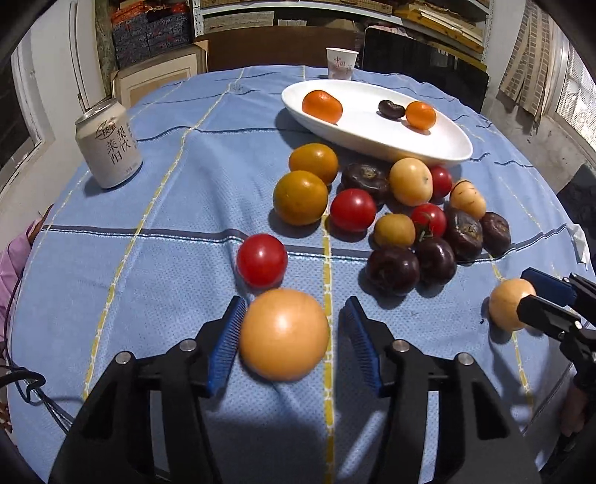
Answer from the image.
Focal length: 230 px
Estimate, in the real 3D scene, the distance from the white oval plate at x=373, y=145 to the paper cup at x=342, y=63. Use a full sentence.
=> The actual distance between the white oval plate at x=373, y=145 and the paper cup at x=342, y=63 is close to 14.6 inches.
is the tan round fruit at x=285, y=333 more distant from the lens than point x=234, y=87
=> no
Does the white oval plate at x=373, y=145 fall at a range of less than 12 inches from the camera?
=> yes
Assess if the paper cup at x=342, y=63 is at a larger distance from the camera than point x=459, y=134.
=> yes
Say the depth of point x=488, y=274. Tell me briefly.
=> The depth of point x=488, y=274 is 5.5 inches.
